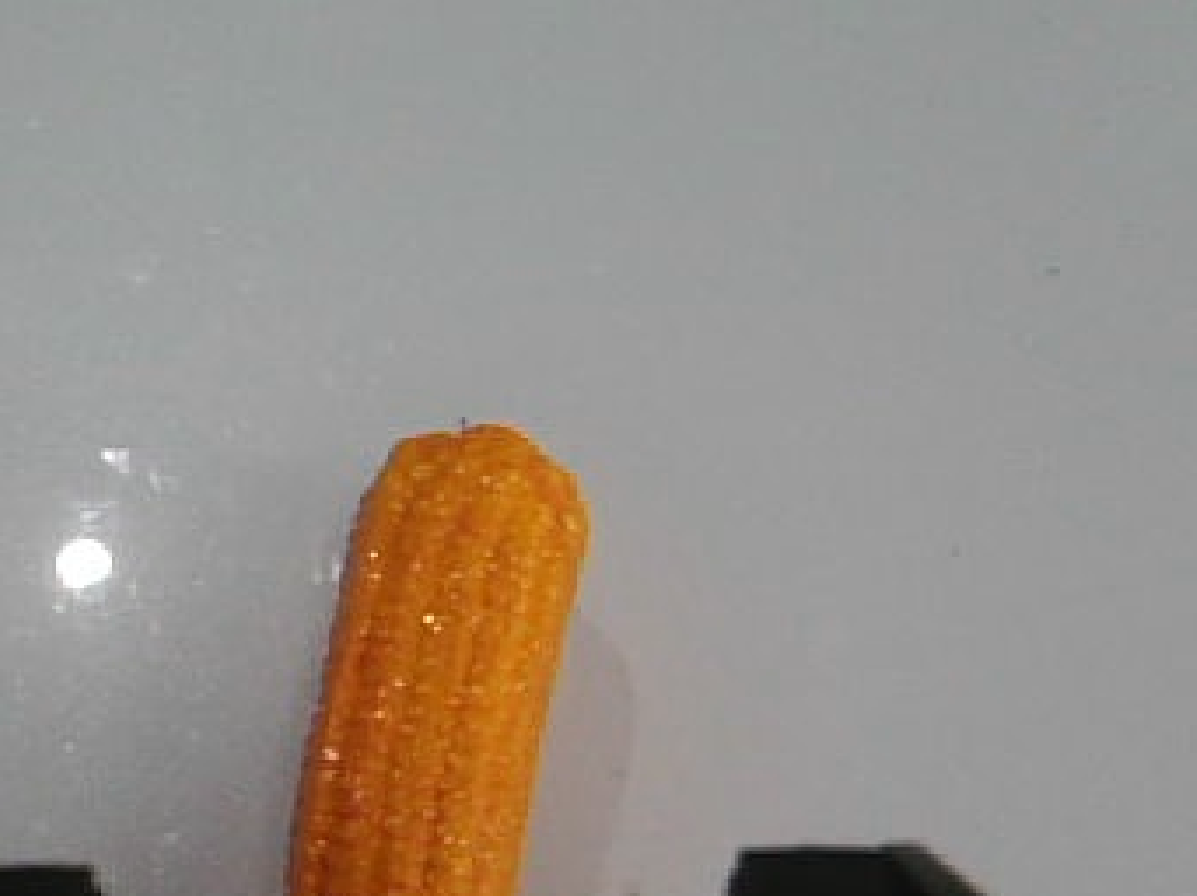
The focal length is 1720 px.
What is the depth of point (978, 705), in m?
0.347
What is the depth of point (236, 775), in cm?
34.6
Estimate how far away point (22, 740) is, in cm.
35.1
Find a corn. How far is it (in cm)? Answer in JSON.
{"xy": [470, 530], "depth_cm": 32.4}
